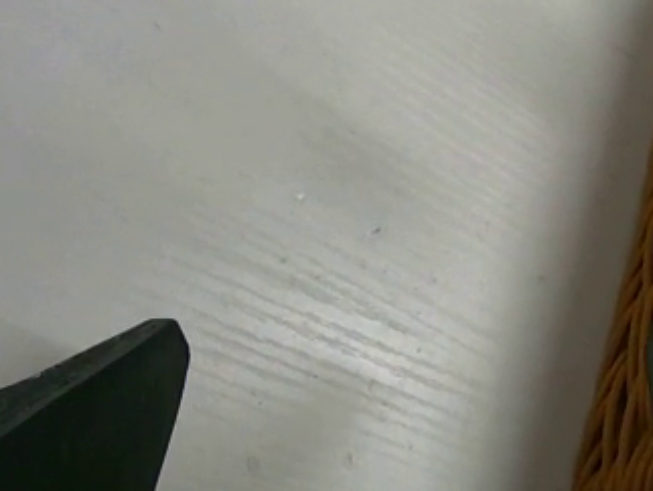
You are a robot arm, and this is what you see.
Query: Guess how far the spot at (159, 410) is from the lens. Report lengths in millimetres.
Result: 145
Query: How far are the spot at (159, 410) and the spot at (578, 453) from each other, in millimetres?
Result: 134
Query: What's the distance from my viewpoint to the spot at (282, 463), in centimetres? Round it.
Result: 20
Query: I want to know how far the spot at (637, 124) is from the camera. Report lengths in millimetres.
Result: 255
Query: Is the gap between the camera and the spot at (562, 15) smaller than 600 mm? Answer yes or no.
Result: yes
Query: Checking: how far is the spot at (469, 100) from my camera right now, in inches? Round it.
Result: 9
